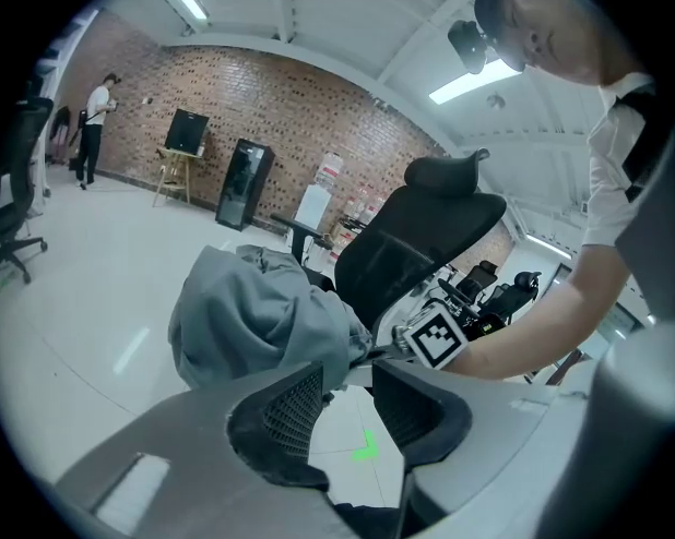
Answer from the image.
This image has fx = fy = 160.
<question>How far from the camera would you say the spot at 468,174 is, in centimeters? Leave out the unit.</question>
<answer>31.3</answer>
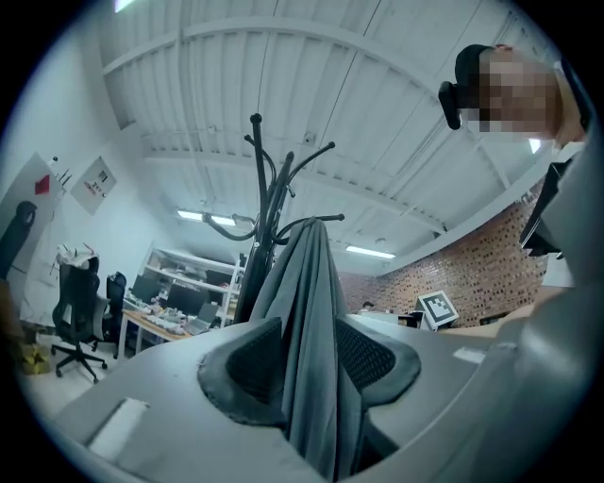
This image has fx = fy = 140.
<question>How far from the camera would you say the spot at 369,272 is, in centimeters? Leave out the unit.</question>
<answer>371.4</answer>
